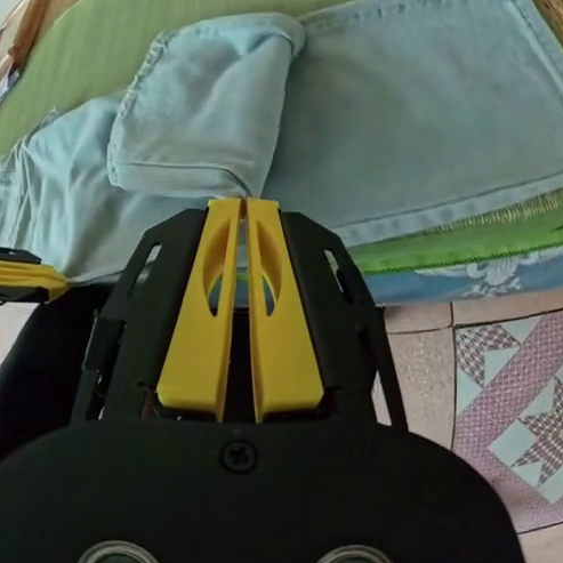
Which is the closer of the two, point (87,112) or point (83,81)?
Closer: point (87,112)
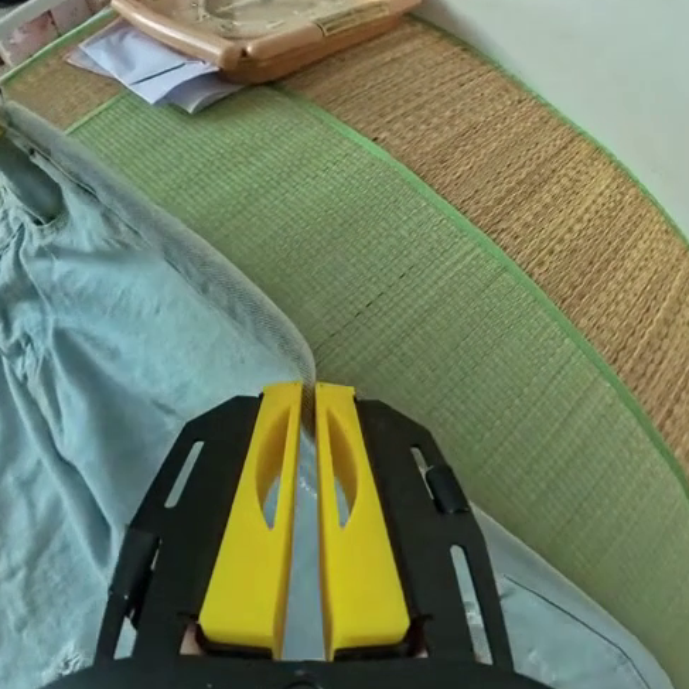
Which is the closer of the two, point (505,178) or point (601,409)?
Closer: point (601,409)
